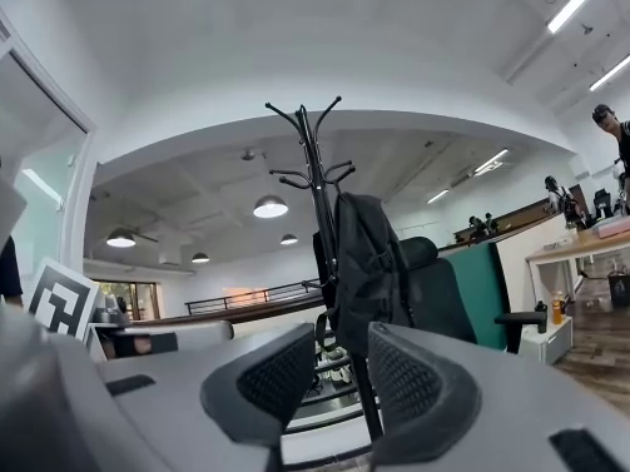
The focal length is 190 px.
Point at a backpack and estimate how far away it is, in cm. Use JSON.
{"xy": [373, 268], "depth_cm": 40.0}
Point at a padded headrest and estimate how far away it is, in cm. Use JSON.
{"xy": [421, 253], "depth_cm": 92.8}
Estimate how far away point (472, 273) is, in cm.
106.1
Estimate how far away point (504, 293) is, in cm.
105.7
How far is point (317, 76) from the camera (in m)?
1.233
